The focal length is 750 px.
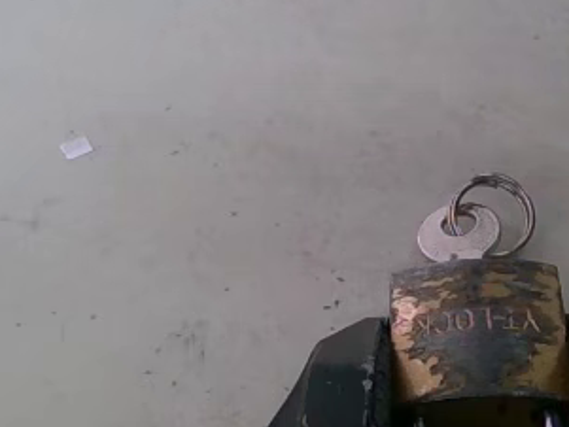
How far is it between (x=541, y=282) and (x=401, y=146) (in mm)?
48

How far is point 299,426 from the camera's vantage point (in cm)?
7.0

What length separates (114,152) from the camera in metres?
0.14

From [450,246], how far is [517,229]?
0.52 inches

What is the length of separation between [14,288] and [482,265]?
73 mm

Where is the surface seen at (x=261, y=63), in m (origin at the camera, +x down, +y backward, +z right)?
(-0.030, -0.154, -0.004)

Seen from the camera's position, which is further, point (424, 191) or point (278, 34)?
point (278, 34)

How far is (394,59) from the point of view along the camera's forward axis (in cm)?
15.0

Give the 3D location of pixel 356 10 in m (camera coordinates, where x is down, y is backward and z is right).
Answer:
(-0.043, -0.162, 0.016)

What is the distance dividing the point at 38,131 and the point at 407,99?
68 mm

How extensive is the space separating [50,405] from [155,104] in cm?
6.3

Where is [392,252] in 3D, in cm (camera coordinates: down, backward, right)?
(0.6, -11.8, 1.7)

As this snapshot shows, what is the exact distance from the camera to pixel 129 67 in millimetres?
158

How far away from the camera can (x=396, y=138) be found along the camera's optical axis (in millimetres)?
135

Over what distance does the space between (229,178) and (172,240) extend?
16 millimetres

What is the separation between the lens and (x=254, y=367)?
10.8 cm

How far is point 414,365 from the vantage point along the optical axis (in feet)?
0.29

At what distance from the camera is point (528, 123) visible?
13.3cm

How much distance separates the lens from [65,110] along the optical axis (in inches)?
5.92

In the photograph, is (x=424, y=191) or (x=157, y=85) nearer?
(x=424, y=191)
